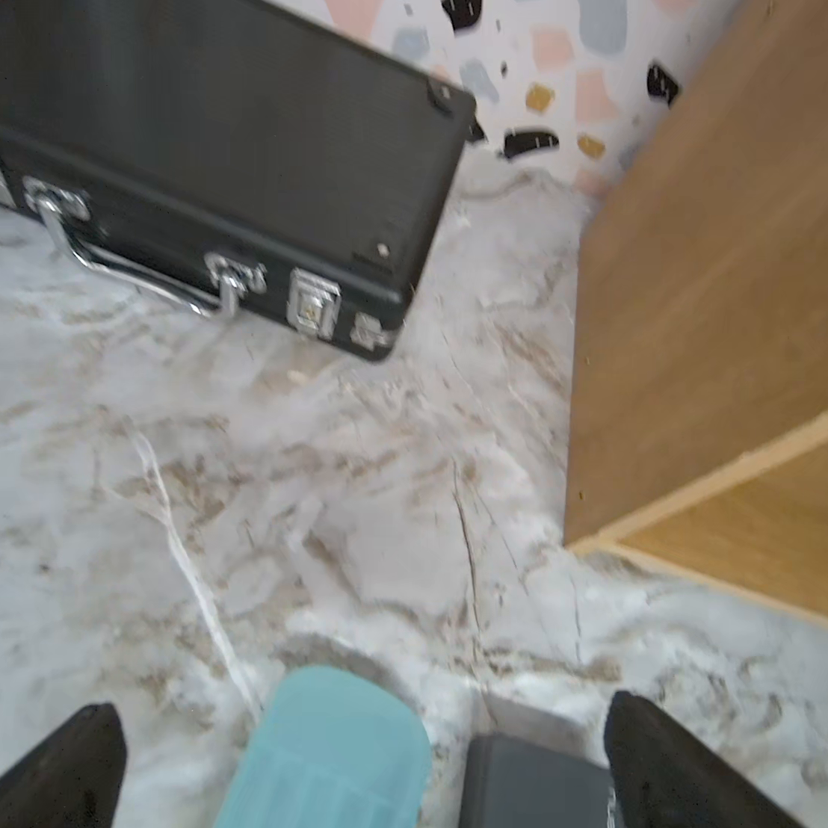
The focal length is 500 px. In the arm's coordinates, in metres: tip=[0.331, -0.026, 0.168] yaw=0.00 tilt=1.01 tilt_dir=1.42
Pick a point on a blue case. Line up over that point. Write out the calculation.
Blue case: pixel (323, 782)
Where the gripper would land: (289, 741)
Error right in the picture ≈ 0.015 m
Error up in the picture ≈ -0.014 m
Picture right, in the arm's axes = (cos(yaw), sin(yaw)) = (cos(0.00), sin(0.00)) = (1.000, 0.000)
Picture up, in the arm's axes = (-sin(yaw), cos(yaw)) = (0.000, 1.000)
Move = error right × picture right + error up × picture up = 0.015 × (1.000, 0.000) + (-0.014) × (0.000, 1.000) = (0.015, -0.014) m
New position = tip + move = (0.331, -0.026) + (0.015, -0.014) = (0.346, -0.040) m
Distance to move = √(0.015² + (-0.014)²) = 0.021 m
Lined up to begin with (within 0.02 m)? 0.021 ≥ 0.02, so no
